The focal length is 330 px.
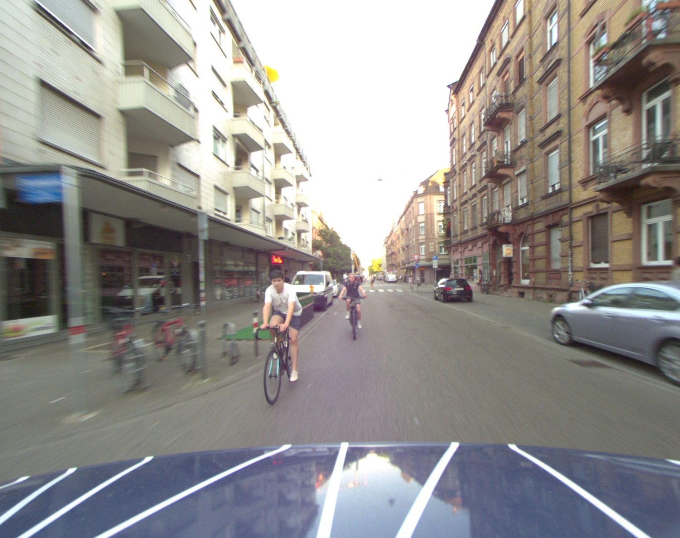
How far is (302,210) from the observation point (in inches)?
1399

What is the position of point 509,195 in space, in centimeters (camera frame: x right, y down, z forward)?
(1072, -459, 2057)

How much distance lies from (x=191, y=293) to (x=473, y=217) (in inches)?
908

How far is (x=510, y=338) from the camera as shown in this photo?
28.9 feet

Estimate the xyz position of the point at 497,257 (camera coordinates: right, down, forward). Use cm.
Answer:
(1120, -77, 2298)

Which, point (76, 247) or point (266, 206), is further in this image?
point (266, 206)

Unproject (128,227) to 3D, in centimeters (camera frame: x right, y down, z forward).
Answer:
(-644, -125, 1009)

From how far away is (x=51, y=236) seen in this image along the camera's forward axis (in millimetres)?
7729

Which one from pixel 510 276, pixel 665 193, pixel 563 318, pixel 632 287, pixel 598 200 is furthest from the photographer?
pixel 510 276

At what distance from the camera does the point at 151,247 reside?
1120 cm

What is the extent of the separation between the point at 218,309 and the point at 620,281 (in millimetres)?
16795

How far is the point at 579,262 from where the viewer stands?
13.8 metres

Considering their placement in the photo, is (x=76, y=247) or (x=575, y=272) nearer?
(x=76, y=247)

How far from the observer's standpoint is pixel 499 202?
2195cm

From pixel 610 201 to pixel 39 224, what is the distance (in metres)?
16.4

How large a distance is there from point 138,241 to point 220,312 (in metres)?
6.01

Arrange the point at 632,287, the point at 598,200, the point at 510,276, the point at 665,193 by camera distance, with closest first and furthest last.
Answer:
the point at 665,193 → the point at 632,287 → the point at 598,200 → the point at 510,276

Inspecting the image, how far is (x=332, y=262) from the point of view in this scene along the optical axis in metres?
62.1

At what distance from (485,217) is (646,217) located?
14.7 m

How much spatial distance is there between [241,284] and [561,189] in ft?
56.3

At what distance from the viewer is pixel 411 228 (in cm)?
6476

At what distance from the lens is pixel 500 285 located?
22453mm

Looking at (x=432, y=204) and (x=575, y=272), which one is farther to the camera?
(x=432, y=204)
